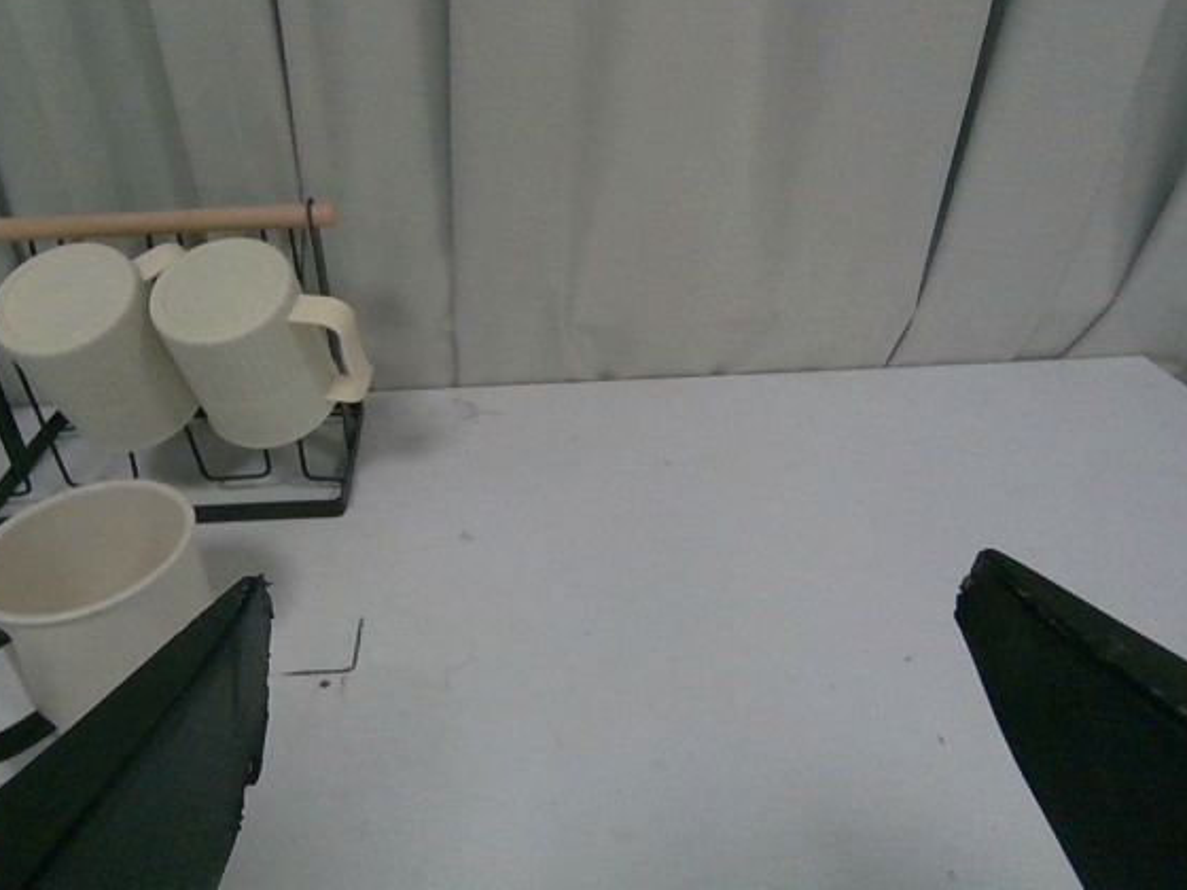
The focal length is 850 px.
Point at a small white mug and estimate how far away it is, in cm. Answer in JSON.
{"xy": [68, 312], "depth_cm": 42.7}
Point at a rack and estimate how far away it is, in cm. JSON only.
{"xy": [293, 223], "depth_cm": 49.3}
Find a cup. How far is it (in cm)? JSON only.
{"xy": [92, 577], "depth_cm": 42.1}
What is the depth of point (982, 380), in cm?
65.9
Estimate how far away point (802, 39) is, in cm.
50.5
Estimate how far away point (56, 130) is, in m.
0.50
